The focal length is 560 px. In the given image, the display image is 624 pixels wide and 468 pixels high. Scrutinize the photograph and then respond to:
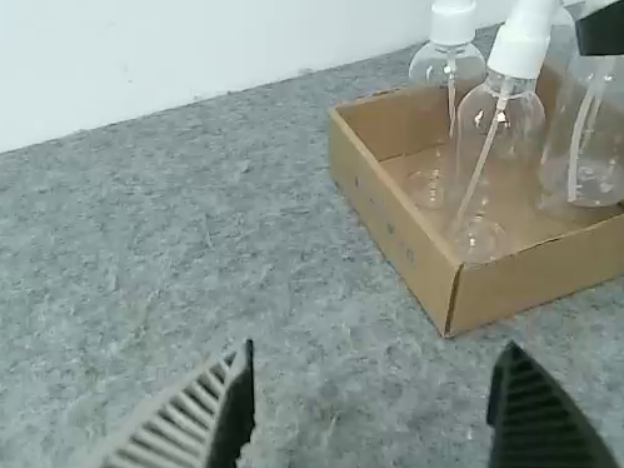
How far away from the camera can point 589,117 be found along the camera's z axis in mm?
291

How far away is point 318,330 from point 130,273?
0.12m

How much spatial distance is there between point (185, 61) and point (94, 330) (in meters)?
0.25

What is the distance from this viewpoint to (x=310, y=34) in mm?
478

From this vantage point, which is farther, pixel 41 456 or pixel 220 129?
pixel 220 129

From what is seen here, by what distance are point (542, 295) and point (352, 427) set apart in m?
0.12

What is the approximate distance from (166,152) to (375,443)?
259 millimetres

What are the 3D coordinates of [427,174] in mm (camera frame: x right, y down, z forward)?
(75, -38, 368)

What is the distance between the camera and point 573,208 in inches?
12.64

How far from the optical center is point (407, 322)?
274 mm

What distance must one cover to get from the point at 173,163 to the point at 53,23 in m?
0.13

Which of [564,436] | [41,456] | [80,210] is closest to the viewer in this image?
[564,436]

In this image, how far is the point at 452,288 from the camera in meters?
0.25

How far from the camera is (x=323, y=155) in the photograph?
1.259ft

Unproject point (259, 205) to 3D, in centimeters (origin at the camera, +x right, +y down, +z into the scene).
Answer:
(-3.3, -1.7, 35.1)

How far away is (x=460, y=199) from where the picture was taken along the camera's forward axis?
338mm

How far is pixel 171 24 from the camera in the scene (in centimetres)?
43.1

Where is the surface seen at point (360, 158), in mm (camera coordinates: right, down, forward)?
(27, -41, 312)

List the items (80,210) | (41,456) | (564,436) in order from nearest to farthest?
1. (564,436)
2. (41,456)
3. (80,210)

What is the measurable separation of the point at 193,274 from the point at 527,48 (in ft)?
0.67

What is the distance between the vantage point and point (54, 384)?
26.7 cm

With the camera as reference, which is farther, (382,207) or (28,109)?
(28,109)

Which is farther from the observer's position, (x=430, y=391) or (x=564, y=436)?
(x=430, y=391)
